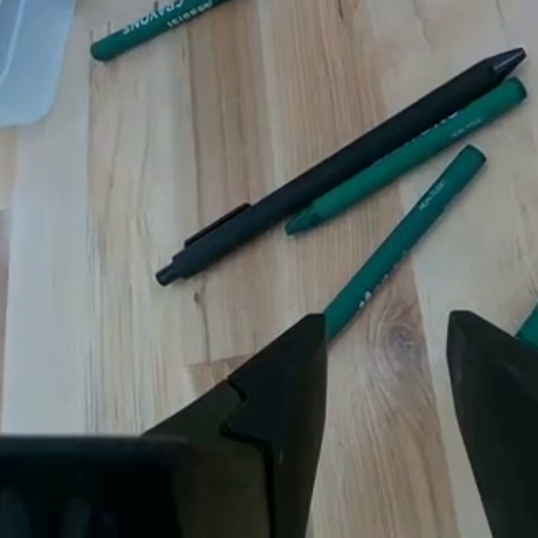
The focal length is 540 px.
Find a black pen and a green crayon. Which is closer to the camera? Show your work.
Black pen: at (247, 222), depth ≈ 18.5 cm
Green crayon: at (500, 100), depth ≈ 16.4 cm
Comparison: 16.4 < 18.5
Answer: green crayon
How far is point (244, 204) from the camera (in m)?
0.193
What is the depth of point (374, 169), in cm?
17.4
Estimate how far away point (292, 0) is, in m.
0.211
